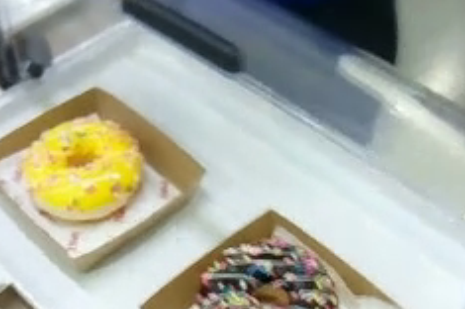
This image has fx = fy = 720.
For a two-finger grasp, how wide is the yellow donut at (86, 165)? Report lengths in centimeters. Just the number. 9.3
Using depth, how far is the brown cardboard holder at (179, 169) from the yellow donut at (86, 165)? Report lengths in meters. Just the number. 0.073
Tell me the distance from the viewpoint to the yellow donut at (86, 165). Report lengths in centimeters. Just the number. 54.3
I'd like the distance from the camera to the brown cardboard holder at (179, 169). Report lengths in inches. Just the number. 22.0
